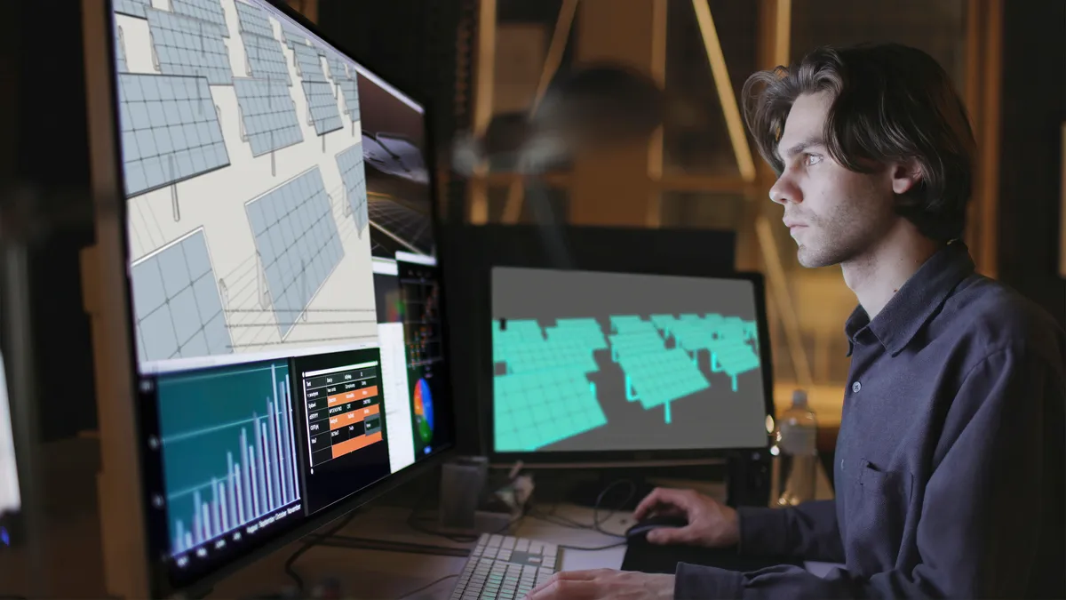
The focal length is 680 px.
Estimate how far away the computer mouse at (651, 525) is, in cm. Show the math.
Endpoints: (625, 538), (684, 517)
True size ≈ 10.5 cm
Size in the image = √((684 - 625)² + (538 - 517)²) = 63 px
Distance = focal length × true size / size in the image = 680 × 10.5 / 63 = 113.3 cm
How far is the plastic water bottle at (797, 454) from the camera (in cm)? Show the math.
Endpoints: (800, 389), (793, 505)
True size ≈ 24.0 cm
Size in the image = √((800 - 793)² + (505 - 389)²) = 116 px
Distance = focal length × true size / size in the image = 680 × 24.0 / 116 = 140.7 cm
